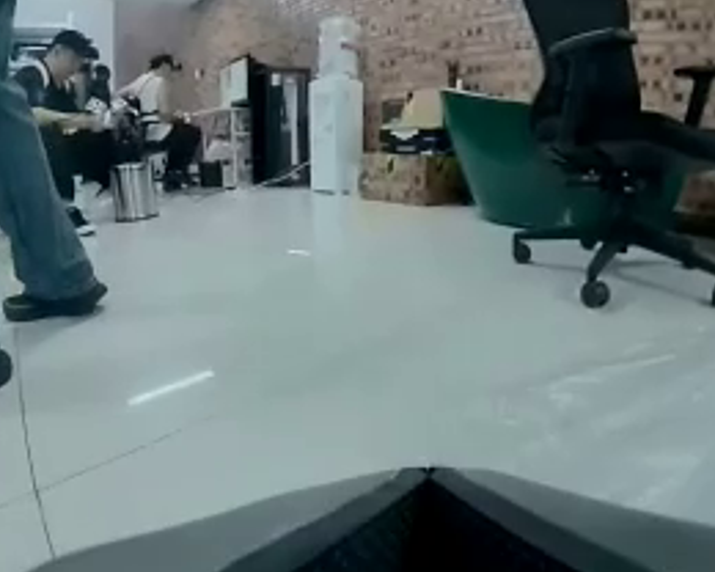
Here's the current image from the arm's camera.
The range from the camera to the point at column 521, row 405 is 56.0 centimetres.
Along the viewing axis, the point at column 116, row 12 lies beyond the point at column 457, row 402 by 361.6 centimetres.
Of the point at column 136, row 6 and the point at column 534, row 347, the camera is closer to the point at column 534, row 347.
Relative to the camera, the point at column 595, row 28 sits at a depth of 105.4 centimetres.
The estimated distance from the point at column 534, row 347 to the point at column 136, row 6 is 587.9 centimetres.
The distance separating the point at column 595, row 28 and the point at column 551, row 78 is roughly 33.2 centimetres.
The point at column 551, row 78 lies at roughly 99.2 centimetres from the camera.
